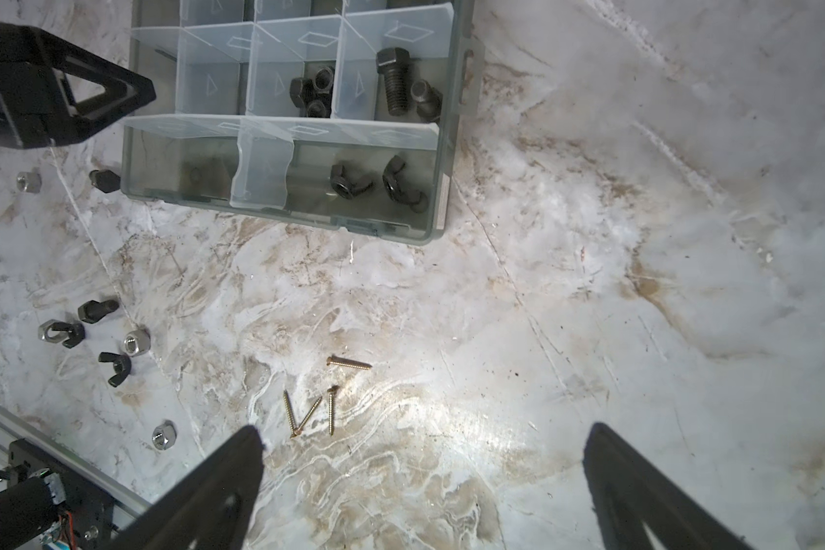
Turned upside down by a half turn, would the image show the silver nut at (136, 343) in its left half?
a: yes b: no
b
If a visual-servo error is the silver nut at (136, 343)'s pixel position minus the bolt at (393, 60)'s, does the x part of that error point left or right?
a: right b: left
b
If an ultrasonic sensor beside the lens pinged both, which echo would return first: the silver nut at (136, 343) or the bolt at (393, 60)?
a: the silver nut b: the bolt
b
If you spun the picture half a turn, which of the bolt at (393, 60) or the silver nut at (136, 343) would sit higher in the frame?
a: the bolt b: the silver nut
b
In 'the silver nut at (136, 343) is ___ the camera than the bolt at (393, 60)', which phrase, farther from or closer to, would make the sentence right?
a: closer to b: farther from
b
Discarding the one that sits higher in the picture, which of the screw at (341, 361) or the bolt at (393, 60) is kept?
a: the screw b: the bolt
a
